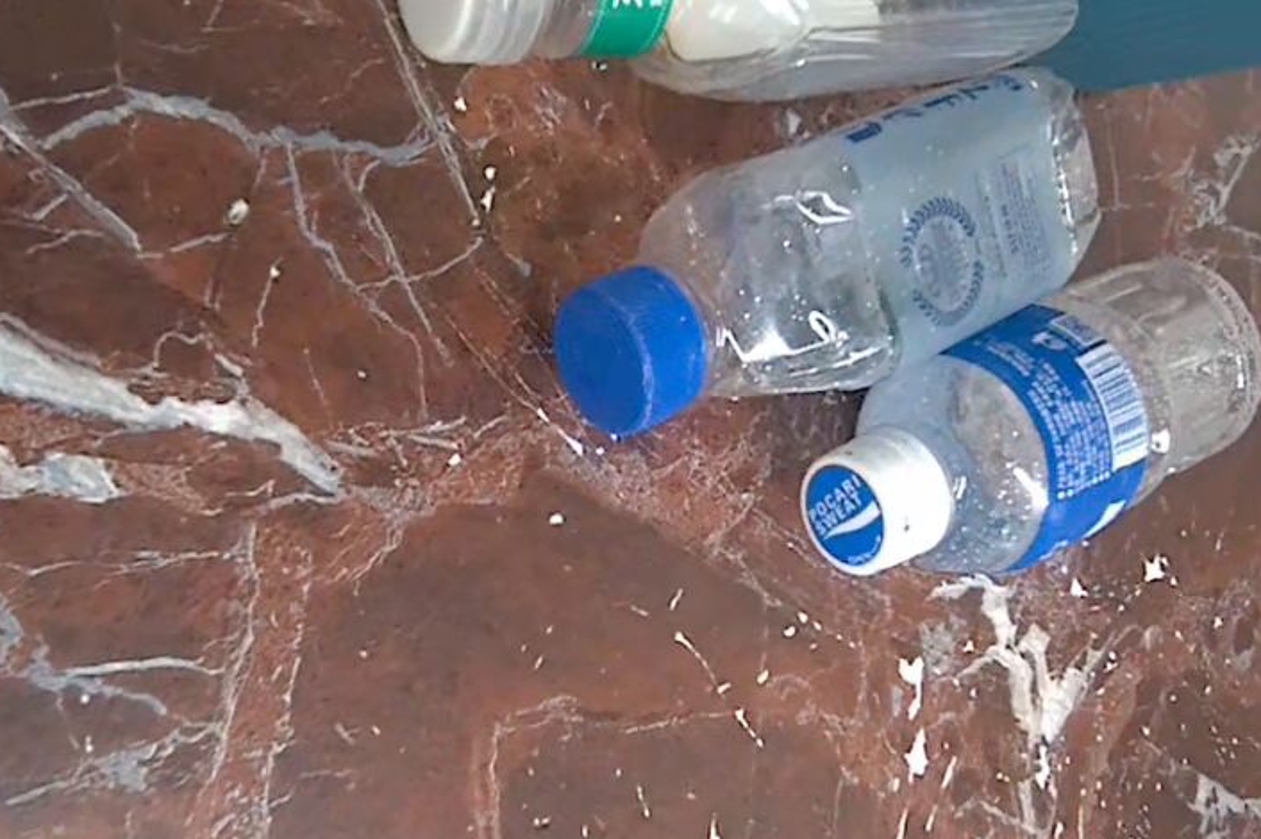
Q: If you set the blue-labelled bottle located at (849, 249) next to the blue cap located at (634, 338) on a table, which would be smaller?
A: the blue cap
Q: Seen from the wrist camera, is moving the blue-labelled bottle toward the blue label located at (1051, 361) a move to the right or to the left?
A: right
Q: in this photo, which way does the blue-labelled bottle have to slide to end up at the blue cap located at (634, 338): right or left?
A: left
